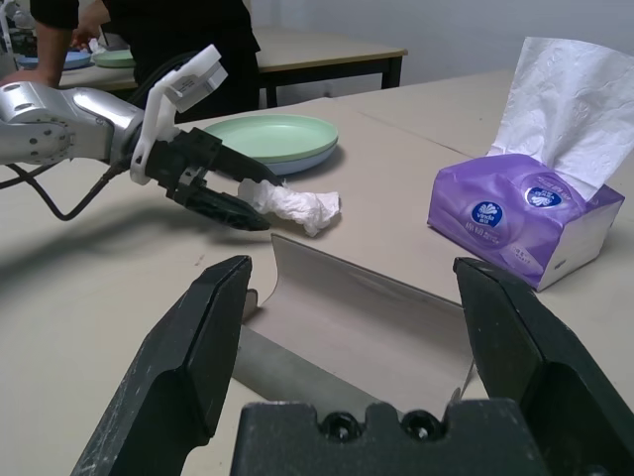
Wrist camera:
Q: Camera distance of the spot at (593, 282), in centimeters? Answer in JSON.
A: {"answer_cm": 31.5}
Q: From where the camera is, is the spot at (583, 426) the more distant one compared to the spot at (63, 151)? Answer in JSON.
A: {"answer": false}
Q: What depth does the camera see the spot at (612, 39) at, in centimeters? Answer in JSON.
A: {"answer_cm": 117.0}
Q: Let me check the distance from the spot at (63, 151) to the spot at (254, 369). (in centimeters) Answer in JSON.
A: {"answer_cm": 24.2}
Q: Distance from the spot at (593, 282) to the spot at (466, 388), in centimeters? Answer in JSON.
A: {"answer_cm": 16.8}
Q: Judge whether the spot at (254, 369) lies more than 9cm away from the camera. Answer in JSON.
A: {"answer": true}
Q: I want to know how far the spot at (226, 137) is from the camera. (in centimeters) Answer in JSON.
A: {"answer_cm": 56.1}
